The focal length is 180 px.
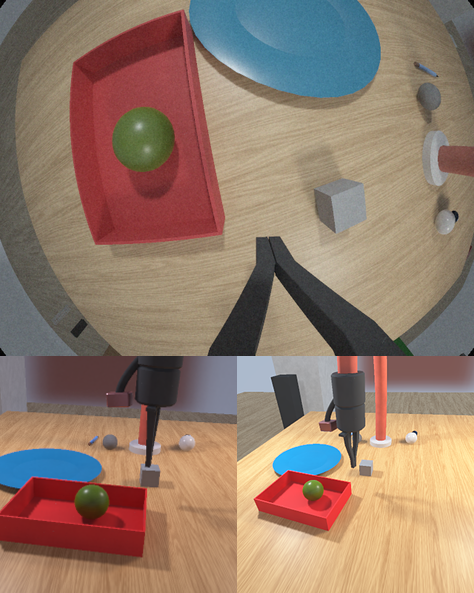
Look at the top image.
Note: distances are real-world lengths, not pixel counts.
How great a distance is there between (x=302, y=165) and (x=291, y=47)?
5.11 inches

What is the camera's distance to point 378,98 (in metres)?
0.164

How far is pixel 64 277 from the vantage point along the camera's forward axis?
0.660 feet

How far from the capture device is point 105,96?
161 millimetres

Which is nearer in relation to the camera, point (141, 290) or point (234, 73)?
point (234, 73)

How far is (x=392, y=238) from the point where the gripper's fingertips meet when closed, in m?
0.232

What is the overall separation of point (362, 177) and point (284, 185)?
10.0 cm

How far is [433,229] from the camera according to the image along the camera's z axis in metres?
0.190

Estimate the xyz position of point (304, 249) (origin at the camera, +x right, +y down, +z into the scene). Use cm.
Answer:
(7.8, 8.2, 18.7)

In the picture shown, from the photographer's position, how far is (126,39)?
0.126 metres

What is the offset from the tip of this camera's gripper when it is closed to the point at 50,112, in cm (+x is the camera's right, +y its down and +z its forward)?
(-31.6, -14.4, 5.4)

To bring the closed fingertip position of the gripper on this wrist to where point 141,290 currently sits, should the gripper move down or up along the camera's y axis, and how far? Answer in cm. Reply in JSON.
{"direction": "down", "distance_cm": 11.7}

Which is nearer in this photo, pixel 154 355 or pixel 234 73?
pixel 234 73

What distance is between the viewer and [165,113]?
0.165 meters

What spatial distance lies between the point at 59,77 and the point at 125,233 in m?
0.273

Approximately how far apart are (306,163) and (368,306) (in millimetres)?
300

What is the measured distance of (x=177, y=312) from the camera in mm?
201

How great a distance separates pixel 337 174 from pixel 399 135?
0.121 m

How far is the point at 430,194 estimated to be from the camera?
0.181 metres

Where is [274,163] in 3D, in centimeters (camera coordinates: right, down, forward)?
(3.7, -1.4, 17.5)

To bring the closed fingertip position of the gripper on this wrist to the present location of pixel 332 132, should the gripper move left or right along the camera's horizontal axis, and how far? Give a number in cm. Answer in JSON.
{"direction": "right", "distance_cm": 8.2}

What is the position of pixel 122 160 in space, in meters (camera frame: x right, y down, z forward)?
(-0.089, -0.014, 0.122)

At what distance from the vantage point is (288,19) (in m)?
0.149

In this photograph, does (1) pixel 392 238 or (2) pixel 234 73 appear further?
(1) pixel 392 238

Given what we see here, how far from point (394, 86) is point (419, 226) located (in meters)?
0.229
